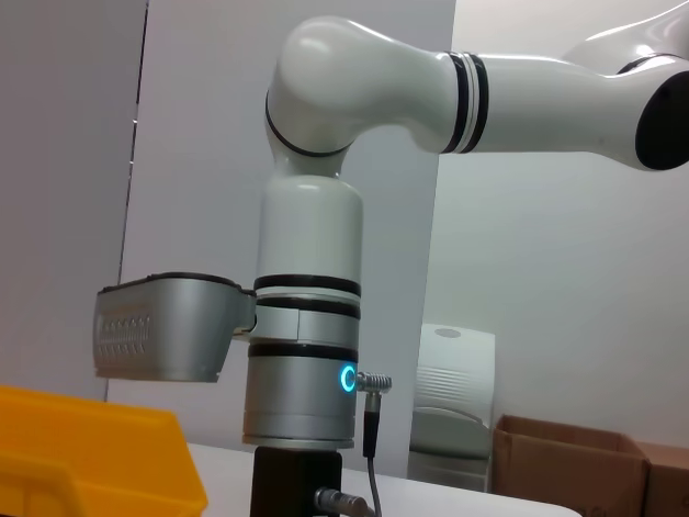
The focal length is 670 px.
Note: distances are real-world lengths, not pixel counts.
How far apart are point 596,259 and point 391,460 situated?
7.051ft

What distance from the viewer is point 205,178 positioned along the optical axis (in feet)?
2.90

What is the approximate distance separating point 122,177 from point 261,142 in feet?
0.61

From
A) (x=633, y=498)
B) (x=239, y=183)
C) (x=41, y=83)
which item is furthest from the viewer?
(x=633, y=498)

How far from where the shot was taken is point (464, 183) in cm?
280.5

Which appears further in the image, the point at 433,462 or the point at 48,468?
the point at 433,462

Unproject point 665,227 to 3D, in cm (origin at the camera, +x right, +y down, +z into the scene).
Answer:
(128.0, -12.3, 270.6)

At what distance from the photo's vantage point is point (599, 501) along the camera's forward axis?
2.39 m

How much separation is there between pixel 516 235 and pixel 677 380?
2.792 feet

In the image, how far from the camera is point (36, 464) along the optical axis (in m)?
0.37

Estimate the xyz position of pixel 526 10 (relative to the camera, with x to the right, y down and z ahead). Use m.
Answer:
(0.707, -0.968, 2.640)

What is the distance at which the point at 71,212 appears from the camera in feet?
2.53

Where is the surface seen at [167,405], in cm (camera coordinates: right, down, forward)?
(-23.3, 19.4, 88.1)

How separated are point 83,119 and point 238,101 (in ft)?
0.65

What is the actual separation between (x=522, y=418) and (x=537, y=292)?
52.0cm

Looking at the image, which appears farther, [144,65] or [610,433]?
[610,433]

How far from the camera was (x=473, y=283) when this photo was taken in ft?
9.20

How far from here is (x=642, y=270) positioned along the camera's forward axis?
272.0cm

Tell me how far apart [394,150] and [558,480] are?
1.94 m

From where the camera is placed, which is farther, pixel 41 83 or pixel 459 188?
pixel 459 188

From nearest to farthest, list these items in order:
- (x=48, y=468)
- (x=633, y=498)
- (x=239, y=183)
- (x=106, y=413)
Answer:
(x=48, y=468) < (x=106, y=413) < (x=239, y=183) < (x=633, y=498)

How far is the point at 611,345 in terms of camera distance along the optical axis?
8.982ft

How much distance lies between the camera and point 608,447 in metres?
2.73
